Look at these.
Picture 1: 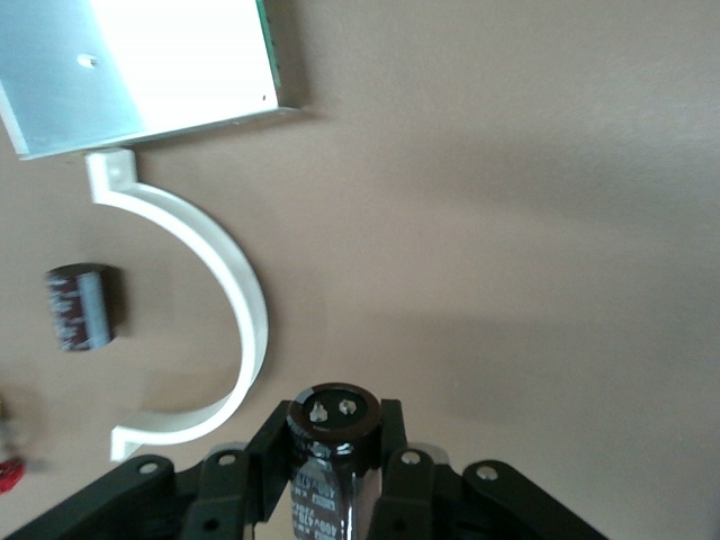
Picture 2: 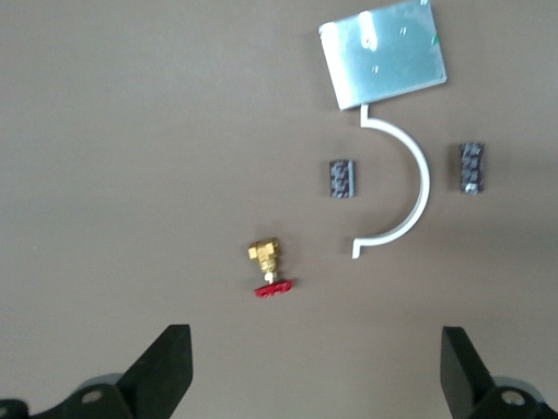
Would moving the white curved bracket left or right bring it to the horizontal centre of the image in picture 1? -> right
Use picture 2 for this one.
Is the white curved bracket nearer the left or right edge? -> right
